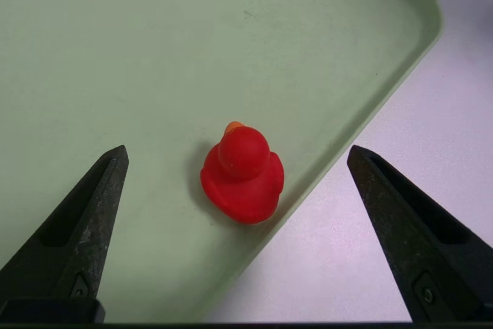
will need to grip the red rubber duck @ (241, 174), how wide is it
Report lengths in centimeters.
About 4.6 centimeters.
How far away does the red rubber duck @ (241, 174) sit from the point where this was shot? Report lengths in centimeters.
About 15.0 centimeters.
